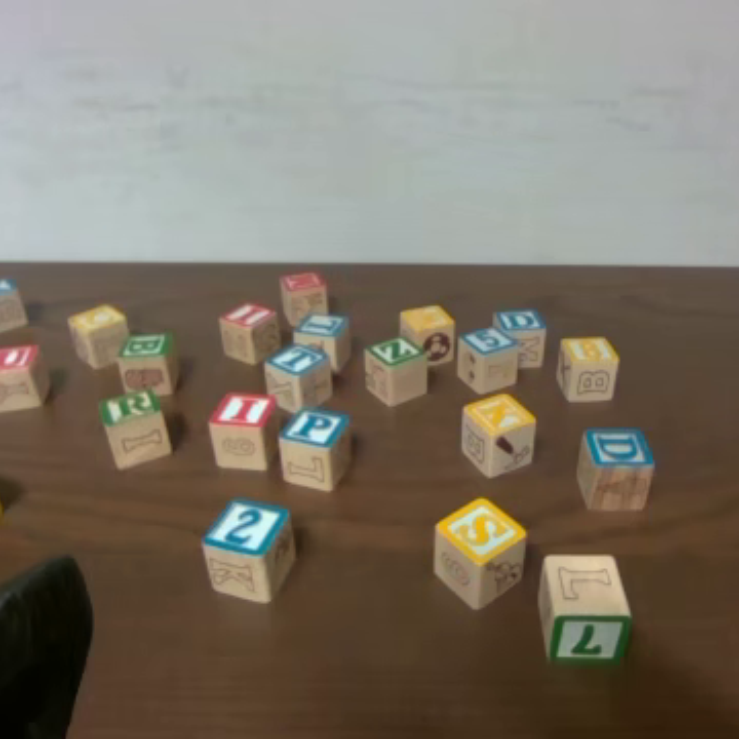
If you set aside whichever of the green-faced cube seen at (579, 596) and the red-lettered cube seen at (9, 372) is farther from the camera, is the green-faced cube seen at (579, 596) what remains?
yes
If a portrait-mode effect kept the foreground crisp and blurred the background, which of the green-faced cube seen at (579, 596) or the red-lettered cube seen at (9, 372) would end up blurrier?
the red-lettered cube
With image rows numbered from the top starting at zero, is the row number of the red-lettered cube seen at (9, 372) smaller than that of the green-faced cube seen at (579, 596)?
yes
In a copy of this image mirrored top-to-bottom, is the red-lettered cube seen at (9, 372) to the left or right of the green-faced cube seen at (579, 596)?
left
